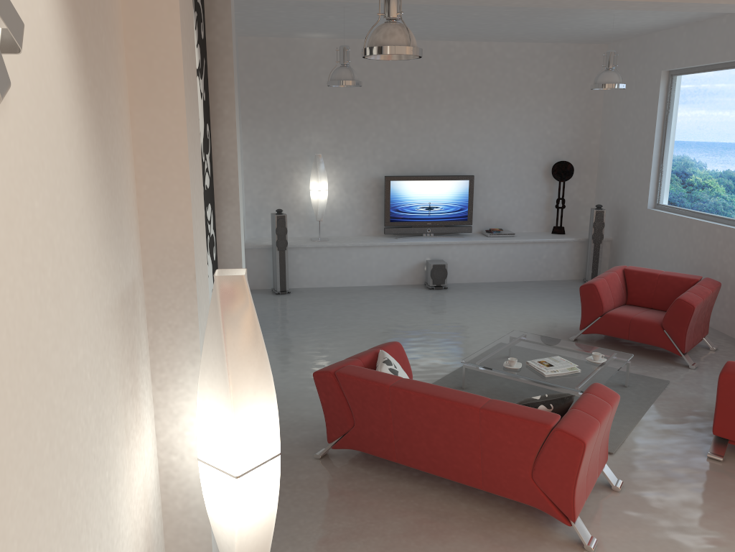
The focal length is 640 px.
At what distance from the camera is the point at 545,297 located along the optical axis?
28.7ft

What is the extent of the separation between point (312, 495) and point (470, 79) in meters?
7.19

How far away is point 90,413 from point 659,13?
289 inches

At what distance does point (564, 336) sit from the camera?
715 centimetres

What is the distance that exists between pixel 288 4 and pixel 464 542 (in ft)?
17.6

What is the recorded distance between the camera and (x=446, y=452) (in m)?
3.87

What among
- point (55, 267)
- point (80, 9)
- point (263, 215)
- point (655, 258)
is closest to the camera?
point (55, 267)

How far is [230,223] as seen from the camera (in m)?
5.24

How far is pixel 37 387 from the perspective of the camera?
140 centimetres

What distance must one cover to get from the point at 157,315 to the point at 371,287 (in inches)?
269

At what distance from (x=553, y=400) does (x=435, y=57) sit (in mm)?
6794

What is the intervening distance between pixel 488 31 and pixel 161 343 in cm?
723

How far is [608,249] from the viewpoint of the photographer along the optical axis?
9.75 meters

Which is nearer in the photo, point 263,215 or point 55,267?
point 55,267

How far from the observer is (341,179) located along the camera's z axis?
9.56 m

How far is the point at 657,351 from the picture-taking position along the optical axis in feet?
21.8

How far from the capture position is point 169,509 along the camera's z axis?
2.72 meters

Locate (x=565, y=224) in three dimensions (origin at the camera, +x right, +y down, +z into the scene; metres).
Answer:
(3.18, -0.82, 10.20)

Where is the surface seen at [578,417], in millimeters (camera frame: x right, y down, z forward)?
(1175, 787, 3551)

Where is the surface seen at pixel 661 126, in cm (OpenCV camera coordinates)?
(391, -198, 847)

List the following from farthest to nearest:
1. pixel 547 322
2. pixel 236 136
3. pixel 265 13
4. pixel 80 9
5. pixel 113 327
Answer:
pixel 547 322 → pixel 265 13 → pixel 236 136 → pixel 113 327 → pixel 80 9

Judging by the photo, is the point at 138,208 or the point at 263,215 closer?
the point at 138,208

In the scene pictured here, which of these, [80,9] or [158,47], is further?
[158,47]
